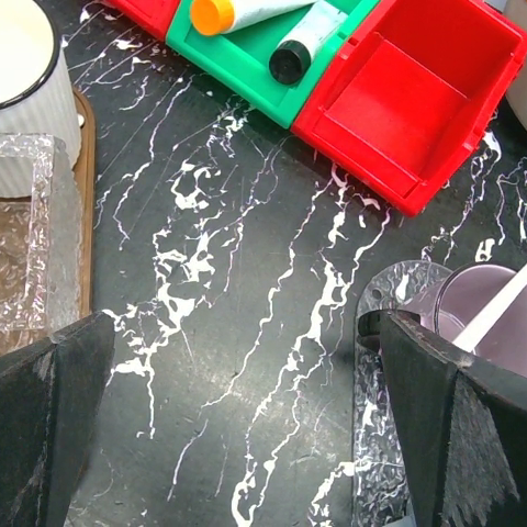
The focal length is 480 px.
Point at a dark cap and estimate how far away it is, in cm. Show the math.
Location: (287, 65)
Endpoints: (278, 80), (301, 42)
Apparent span = sqrt((301 - 278)^2 + (80 - 42)^2) = 44 px
Actual span: about 3.1 cm
Distance = focal length * actual span / apparent span = 480 * 3.1 / 44 = 33.8 cm
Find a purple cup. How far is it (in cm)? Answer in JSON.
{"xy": [512, 328], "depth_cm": 30.9}
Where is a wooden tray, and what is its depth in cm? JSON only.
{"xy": [85, 155], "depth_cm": 32.9}
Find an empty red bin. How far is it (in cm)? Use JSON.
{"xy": [403, 104], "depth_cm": 43.5}
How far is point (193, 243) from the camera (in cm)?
35.3
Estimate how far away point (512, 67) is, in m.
0.373
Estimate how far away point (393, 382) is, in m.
0.135
